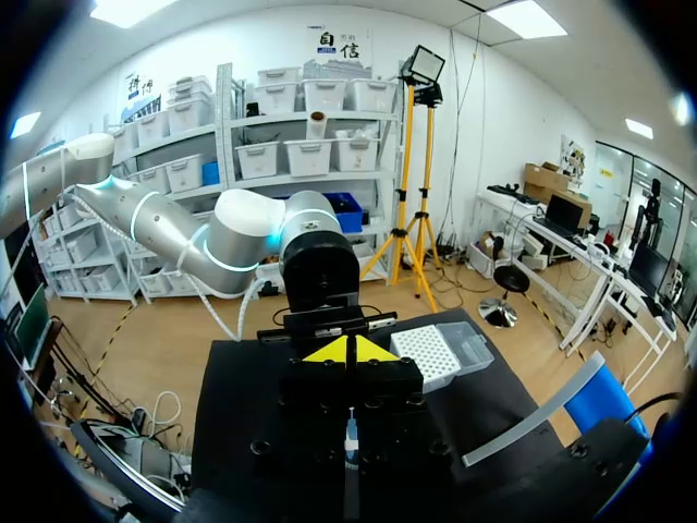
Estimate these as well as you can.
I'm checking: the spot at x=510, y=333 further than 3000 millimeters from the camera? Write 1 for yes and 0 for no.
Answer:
0
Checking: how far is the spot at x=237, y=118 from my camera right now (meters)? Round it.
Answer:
around 1.35 meters
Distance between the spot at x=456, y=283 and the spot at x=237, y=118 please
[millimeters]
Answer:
around 2358 millimeters
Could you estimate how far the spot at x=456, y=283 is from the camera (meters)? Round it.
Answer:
around 2.01 meters
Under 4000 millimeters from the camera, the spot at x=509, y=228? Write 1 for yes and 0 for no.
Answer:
1
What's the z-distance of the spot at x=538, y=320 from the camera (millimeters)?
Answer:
around 1453 millimeters
